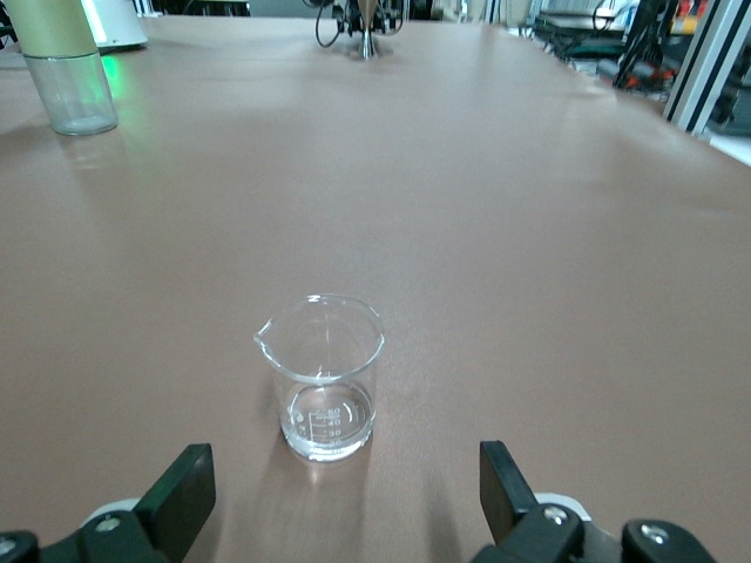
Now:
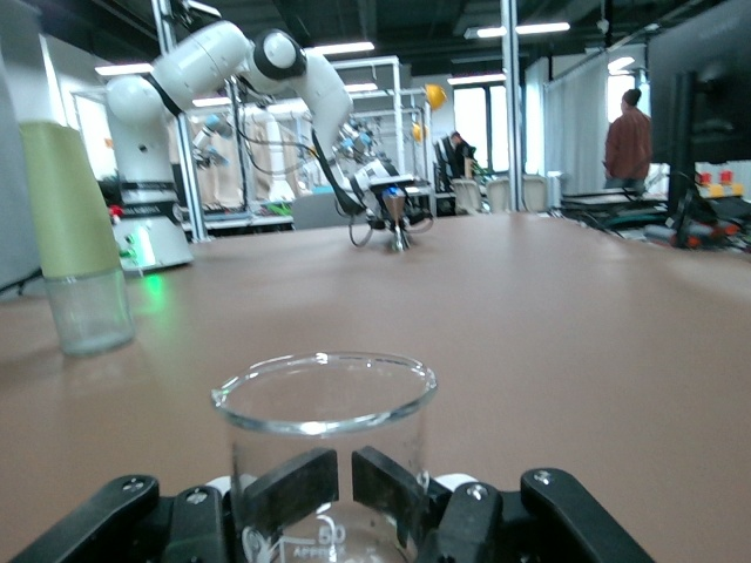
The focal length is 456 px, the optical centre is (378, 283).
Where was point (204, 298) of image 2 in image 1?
[172, 89]
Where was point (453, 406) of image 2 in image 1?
[388, 198]
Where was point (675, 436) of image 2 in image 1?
[527, 227]
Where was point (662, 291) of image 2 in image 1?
[578, 127]
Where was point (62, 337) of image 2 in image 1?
[51, 116]
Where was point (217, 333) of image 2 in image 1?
[194, 126]
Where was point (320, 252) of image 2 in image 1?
[283, 49]
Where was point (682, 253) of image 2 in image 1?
[615, 94]
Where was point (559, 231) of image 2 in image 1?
[522, 55]
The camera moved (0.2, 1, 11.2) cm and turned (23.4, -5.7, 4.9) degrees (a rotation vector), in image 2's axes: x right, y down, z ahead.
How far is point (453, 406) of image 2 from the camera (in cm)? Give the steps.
Same point in image 1: (388, 198)
Lens distortion: small
Corrected for the turn = (388, 198) rotated by (-23.4, 5.7, -4.9) degrees = (435, 384)
Shift in y = 384 - 406 = -22 px
Pixels from centre = 384 - 283 = 101 px
Depth = (focal length × move down - pixels from centre × move ahead) / shift = (456 × 1 - 101 × 11.2) / (-22) = (456 - 1131.2) / (-22) = -675.2 / (-22) = 30.7 cm
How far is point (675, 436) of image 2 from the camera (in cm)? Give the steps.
Same point in image 1: (527, 227)
Lens distortion: small
Corrected for the turn = (527, 227) rotated by (-23.4, 5.7, -4.9) degrees = (587, 403)
Shift in x = 587 - 675 = -88 px
Pixels from centre = 587 - 378 = 209 px
Depth = (focal length × move right - pixels from centre × move ahead) / shift = (456 × 0.2 - 209 × 11.2) / (-88) = (91.2 - 2340.8) / (-88) = -2249.6 / (-88) = 25.6 cm
